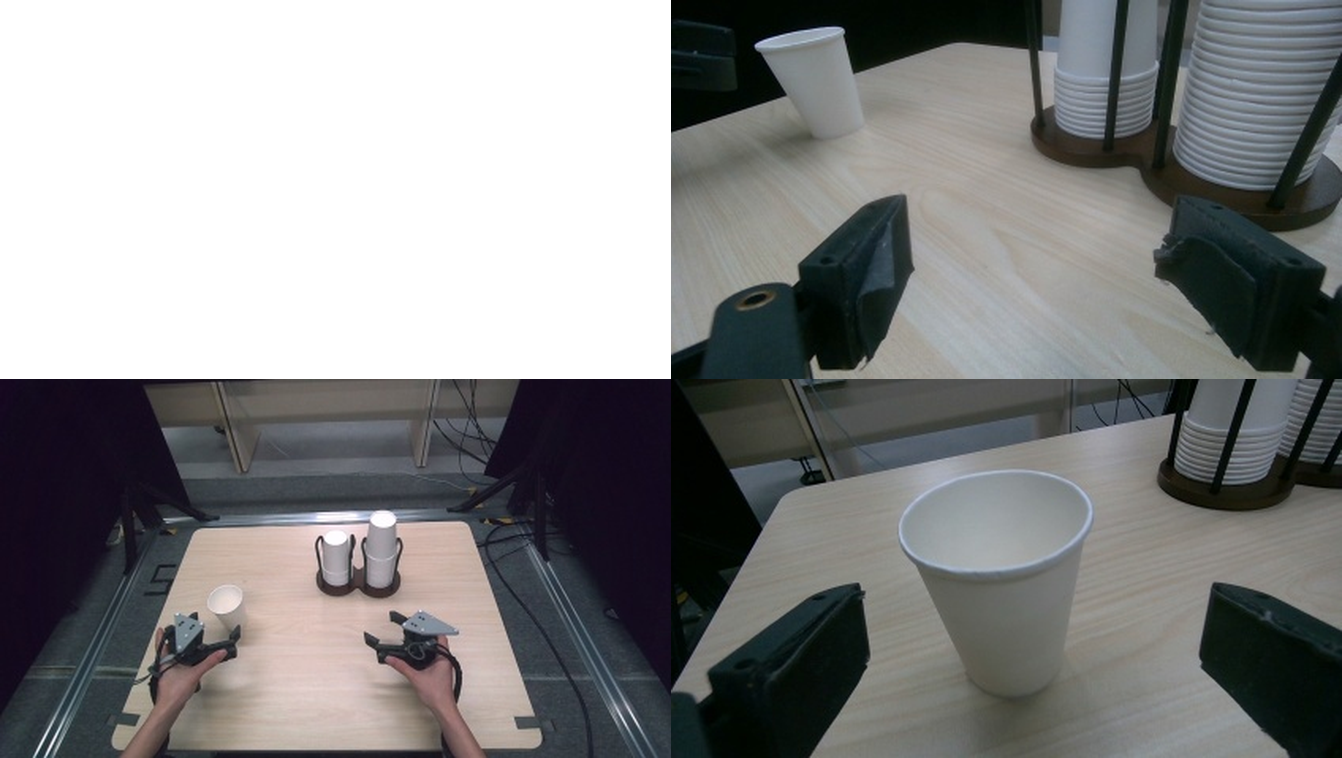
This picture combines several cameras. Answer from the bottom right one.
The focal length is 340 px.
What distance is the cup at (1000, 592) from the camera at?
11.1 cm
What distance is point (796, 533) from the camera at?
31.5 cm
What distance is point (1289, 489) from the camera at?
27.8 cm
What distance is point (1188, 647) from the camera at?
18.0 cm
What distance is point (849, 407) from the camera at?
140.1 cm
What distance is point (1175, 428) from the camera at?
30.8 cm
